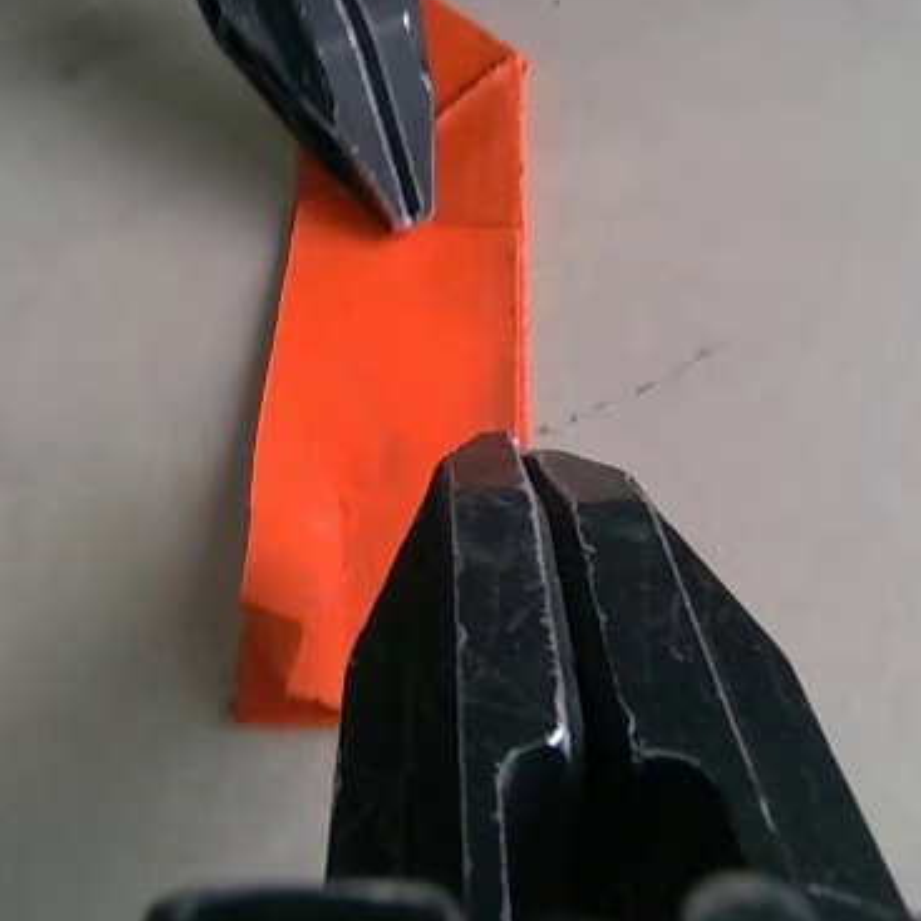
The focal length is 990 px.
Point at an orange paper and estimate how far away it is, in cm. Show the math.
Position in the image: (400, 335)
Opposite edges: (275, 351), (525, 386)
Apparent span = √((525 − 275)² + (386 − 351)²) = 252 px
Actual span ≈ 3.8 cm
Distance from the camera = focal length × actual span ÷ apparent span = 990 × 3.8 ÷ 252 = 14.9 cm
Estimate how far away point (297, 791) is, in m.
0.117
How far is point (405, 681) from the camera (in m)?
0.063
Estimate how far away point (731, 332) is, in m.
0.151
